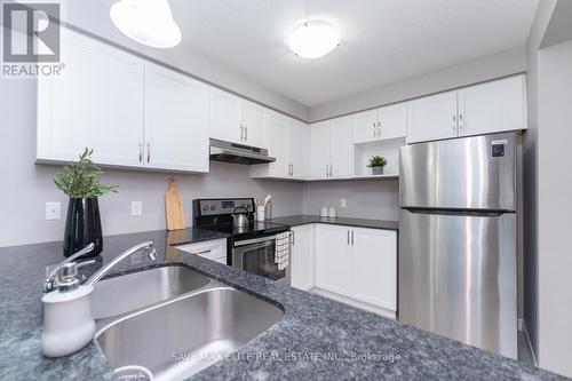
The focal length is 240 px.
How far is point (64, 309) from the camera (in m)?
0.50
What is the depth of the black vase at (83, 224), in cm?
124.7
